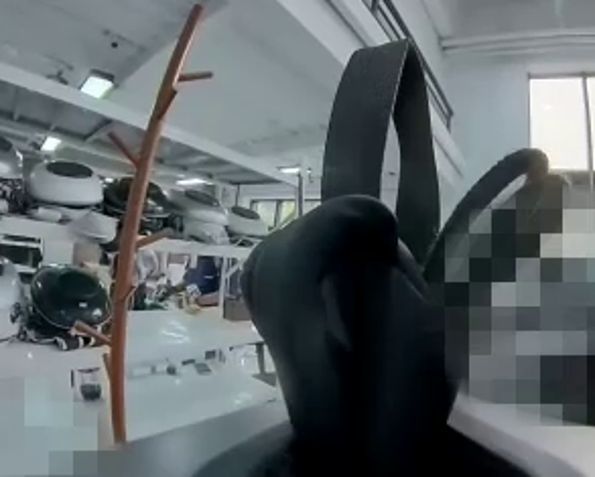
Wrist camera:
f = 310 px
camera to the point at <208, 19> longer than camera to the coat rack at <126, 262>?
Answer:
yep
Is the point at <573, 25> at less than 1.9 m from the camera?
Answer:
nope
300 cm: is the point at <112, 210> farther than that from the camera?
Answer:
nope
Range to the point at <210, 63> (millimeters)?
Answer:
From the lens, the point at <210, 63> is about 2646 mm away.
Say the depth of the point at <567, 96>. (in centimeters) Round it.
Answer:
From where the picture was taken, the point at <567, 96> is about 389 cm away.
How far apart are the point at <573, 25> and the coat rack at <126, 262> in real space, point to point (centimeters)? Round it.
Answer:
The straight-line distance between the point at <573, 25> and the coat rack at <126, 262> is 688 cm.
